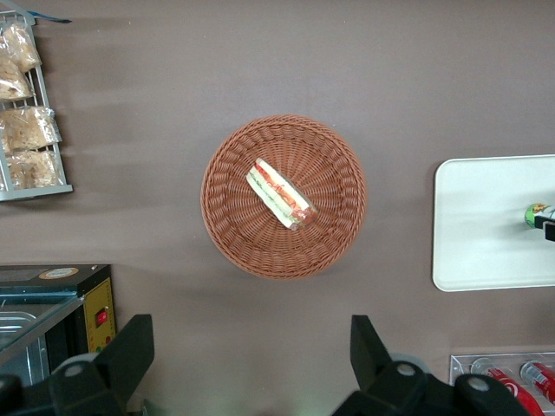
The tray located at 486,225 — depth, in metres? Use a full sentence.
In camera coordinates, the tray located at 486,225 has a depth of 0.636 metres.
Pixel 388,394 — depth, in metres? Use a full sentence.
In camera coordinates, pixel 388,394 has a depth of 0.088 metres.
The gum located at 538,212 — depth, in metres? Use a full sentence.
In camera coordinates, the gum located at 538,212 has a depth of 0.639 metres.
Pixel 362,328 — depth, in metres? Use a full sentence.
In camera coordinates, pixel 362,328 has a depth of 0.130 metres.
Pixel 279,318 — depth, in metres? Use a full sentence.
In camera coordinates, pixel 279,318 has a depth of 0.659 metres.
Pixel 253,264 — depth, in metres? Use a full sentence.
In camera coordinates, pixel 253,264 has a depth of 0.590 metres.
